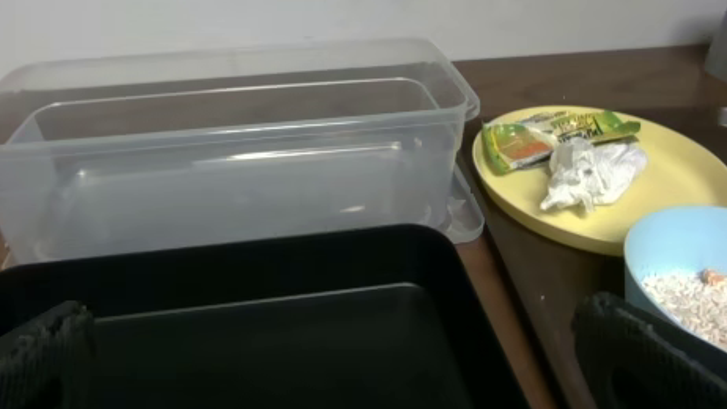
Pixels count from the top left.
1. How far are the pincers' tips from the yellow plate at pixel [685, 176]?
40.8 centimeters
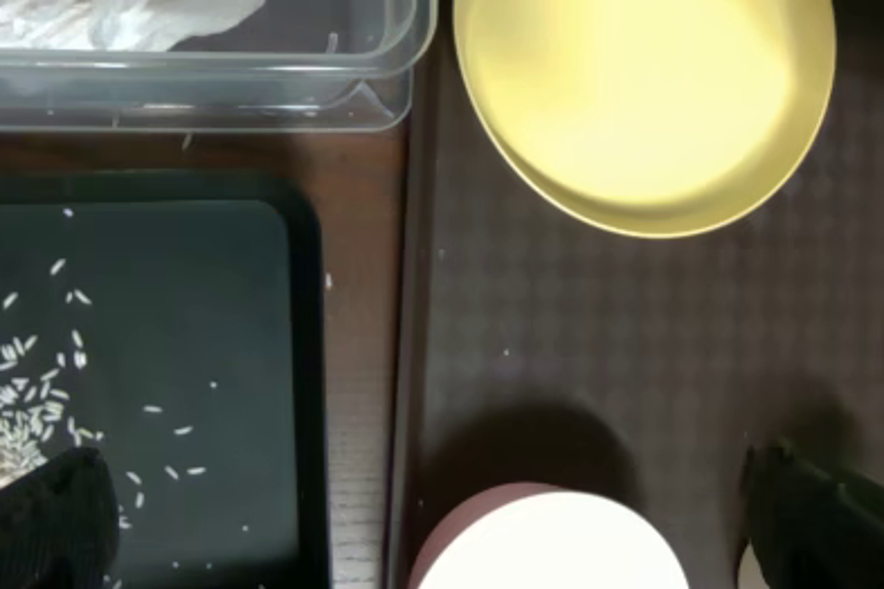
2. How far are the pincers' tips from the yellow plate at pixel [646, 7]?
29.8 centimeters
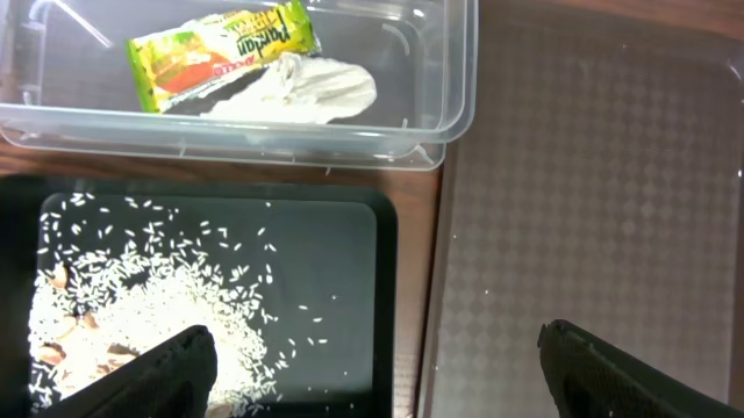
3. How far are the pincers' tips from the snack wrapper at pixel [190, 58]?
26.4 centimeters
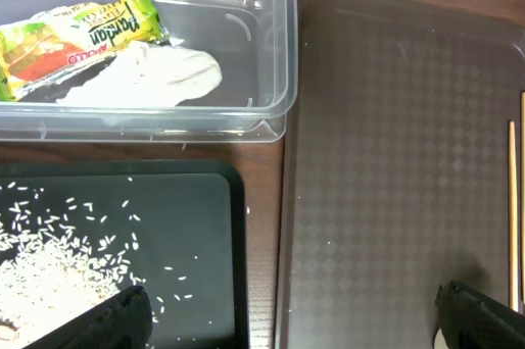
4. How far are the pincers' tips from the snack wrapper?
28.9 centimeters
